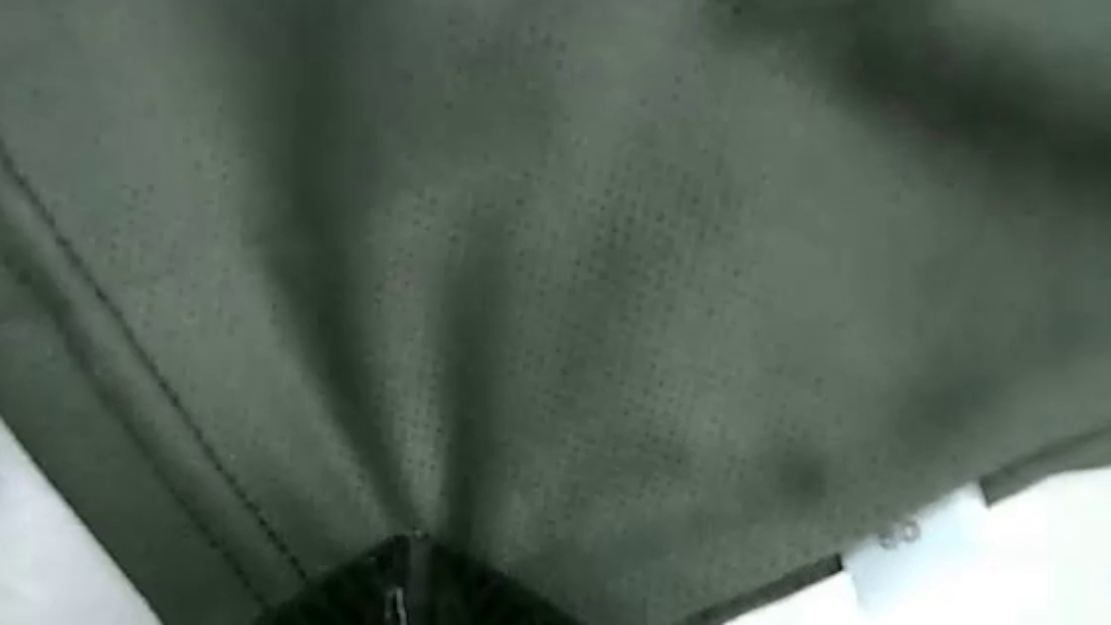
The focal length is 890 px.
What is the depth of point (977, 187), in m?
0.113
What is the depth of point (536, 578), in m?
0.122
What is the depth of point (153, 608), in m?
0.124
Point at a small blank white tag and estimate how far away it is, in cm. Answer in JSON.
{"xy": [893, 566], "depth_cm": 12.2}
